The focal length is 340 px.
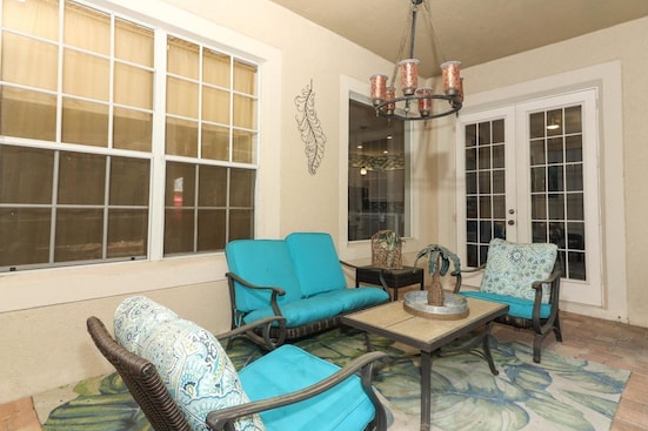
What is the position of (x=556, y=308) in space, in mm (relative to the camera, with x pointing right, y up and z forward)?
(2031, -806, 2902)

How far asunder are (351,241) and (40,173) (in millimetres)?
3031

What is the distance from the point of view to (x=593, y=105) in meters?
3.86

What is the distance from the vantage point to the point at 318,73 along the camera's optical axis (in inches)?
150

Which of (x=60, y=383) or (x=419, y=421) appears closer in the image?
(x=419, y=421)

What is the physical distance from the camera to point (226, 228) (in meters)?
3.29

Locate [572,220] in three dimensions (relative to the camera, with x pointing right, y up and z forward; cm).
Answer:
(306, -5, 405)

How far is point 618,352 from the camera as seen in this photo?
2869 mm

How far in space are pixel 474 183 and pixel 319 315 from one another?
3.38 meters

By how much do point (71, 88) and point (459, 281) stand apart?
350 centimetres

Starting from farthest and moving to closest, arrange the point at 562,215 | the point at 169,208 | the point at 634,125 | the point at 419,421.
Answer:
1. the point at 562,215
2. the point at 634,125
3. the point at 169,208
4. the point at 419,421

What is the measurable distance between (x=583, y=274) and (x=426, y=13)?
354 cm

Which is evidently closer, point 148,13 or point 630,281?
point 148,13

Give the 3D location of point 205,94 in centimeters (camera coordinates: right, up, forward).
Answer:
(-107, 110, 309)

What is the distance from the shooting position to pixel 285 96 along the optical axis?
11.6 feet

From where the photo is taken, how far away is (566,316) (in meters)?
3.90

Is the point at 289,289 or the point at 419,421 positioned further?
the point at 289,289

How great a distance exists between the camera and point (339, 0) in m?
3.32

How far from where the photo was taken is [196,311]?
2990 millimetres

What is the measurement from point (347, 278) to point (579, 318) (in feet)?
8.79

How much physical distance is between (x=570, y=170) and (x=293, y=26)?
372 centimetres

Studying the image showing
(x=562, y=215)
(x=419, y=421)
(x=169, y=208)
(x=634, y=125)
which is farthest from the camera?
(x=562, y=215)

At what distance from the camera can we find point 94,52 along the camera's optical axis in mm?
2527
